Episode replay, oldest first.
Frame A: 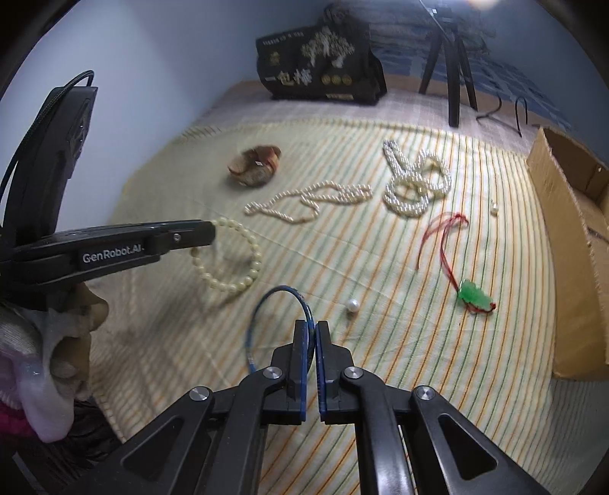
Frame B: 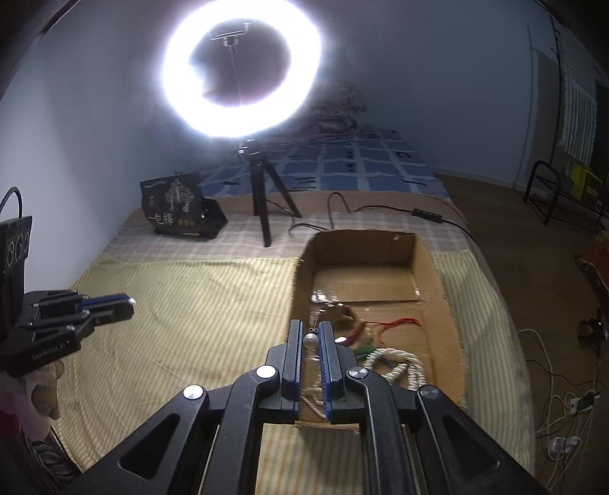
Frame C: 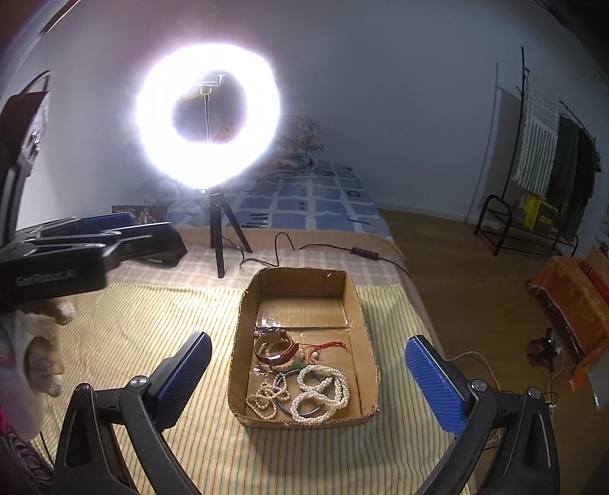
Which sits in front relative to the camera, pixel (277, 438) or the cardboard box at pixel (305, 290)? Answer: Pixel (277, 438).
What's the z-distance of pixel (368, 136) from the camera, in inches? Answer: 58.3 inches.
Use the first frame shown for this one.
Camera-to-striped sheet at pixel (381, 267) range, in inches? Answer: 6.6 inches.
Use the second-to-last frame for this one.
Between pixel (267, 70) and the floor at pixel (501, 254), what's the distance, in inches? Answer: 46.5 inches.
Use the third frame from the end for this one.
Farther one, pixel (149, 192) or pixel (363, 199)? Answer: Pixel (149, 192).
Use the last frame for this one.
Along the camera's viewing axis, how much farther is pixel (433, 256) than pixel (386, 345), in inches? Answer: 36.1 inches.
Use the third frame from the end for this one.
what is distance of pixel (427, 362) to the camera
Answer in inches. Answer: 5.0 inches.
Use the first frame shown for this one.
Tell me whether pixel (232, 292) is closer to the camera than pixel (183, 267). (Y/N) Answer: Y.
